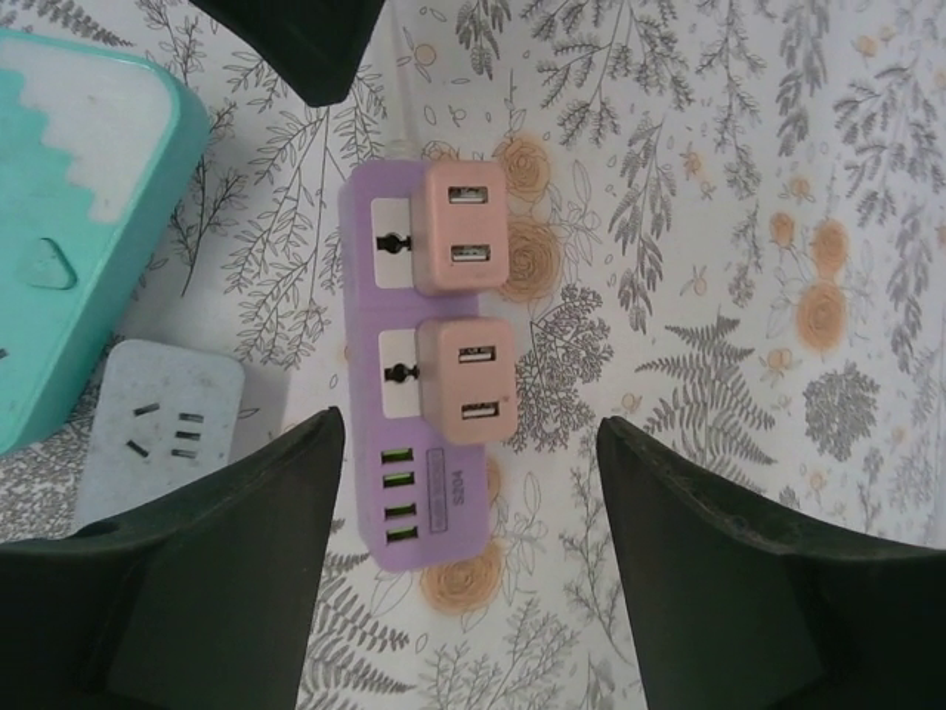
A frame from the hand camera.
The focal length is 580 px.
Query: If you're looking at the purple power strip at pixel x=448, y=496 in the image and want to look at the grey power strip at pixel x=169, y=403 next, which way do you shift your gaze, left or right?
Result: Left.
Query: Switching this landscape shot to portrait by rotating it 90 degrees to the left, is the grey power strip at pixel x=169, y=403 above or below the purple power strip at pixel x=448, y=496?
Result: Below.
